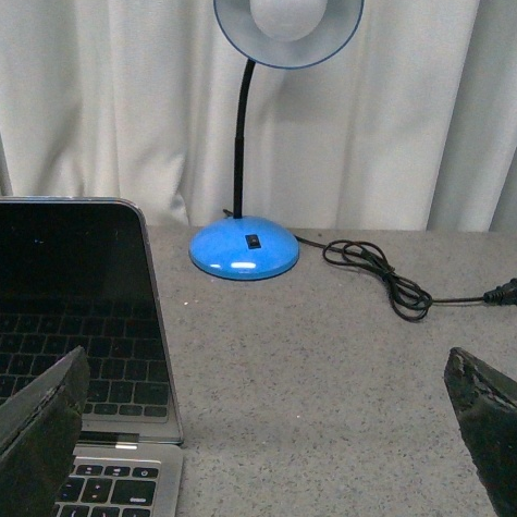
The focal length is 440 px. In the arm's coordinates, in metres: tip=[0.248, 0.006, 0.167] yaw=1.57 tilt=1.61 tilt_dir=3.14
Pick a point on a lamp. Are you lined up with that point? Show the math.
Lamp: at (281, 32)
Going straight down, the gripper lands: below the picture
Error right in the picture ~ 0.043 m
Error up in the picture ~ 0.317 m
Picture right, in the arm's axes = (cos(yaw), sin(yaw)) = (cos(1.57), sin(1.57)) = (0.001, 1.000)
Picture up, in the arm's axes = (-sin(yaw), cos(yaw)) = (-1.000, 0.001)
Move = error right * picture right + error up * picture up = 0.043 * (0.001, 1.000) + 0.317 * (-1.000, 0.001) = (-0.317, 0.043) m
Target = tip + move = (0.248, 0.006) + (-0.317, 0.043) = (-0.069, 0.049) m
Distance to move = sqrt((-0.317)**2 + 0.043**2) = 0.320 m
Lined up (within 0.02 m)? 0.320 >= 0.02, so no
